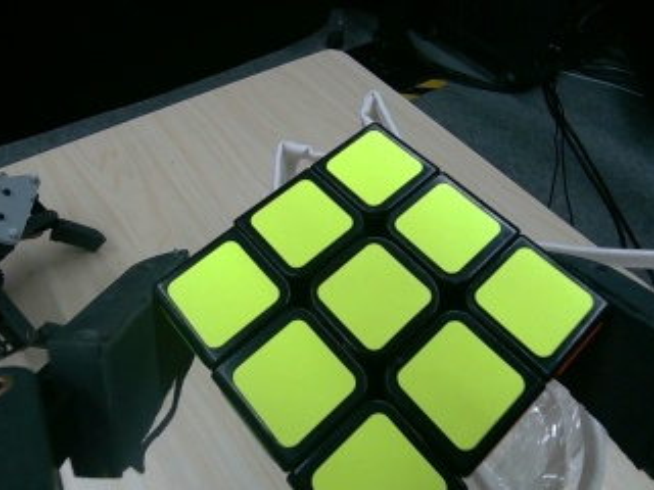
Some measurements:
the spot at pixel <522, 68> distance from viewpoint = 161 cm
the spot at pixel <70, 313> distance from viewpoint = 37 cm
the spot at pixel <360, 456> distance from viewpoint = 6 cm
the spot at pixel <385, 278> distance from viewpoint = 7 cm
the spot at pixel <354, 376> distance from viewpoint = 7 cm
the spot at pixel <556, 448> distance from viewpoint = 33 cm
